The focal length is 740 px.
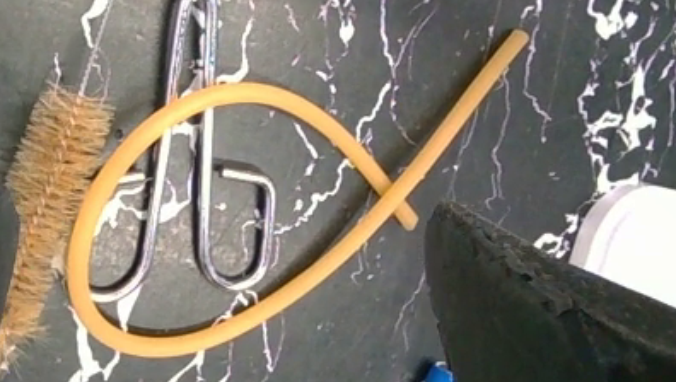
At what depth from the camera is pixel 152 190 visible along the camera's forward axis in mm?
257

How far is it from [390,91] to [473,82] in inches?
1.45

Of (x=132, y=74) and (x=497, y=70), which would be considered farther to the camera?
(x=497, y=70)

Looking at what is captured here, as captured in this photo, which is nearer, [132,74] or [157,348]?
[132,74]

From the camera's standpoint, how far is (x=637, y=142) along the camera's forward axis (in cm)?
37.4

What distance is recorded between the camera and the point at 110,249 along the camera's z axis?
10.17 inches

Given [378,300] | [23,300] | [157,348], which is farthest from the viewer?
[378,300]

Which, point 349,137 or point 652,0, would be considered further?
point 652,0

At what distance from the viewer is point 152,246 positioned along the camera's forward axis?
26.4 centimetres

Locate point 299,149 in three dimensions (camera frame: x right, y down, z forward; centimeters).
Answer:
(-1.5, -1.6, 28.6)

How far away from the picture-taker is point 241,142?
273 mm

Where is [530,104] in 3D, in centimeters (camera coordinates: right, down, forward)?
(8.3, -3.8, 33.6)

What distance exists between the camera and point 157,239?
0.266 meters

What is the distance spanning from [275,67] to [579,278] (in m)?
0.182

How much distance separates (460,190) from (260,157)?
0.096 metres

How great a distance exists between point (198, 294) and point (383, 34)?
0.404 ft

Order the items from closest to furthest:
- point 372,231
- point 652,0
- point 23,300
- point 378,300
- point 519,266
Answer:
point 519,266
point 23,300
point 372,231
point 378,300
point 652,0

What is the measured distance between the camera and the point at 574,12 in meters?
0.336

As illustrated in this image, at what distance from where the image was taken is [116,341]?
0.851 ft

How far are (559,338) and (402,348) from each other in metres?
0.244

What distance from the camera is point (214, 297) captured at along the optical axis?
11.18 inches

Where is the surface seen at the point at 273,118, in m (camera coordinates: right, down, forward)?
(-0.024, -0.027, 0.277)

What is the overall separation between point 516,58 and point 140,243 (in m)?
0.177
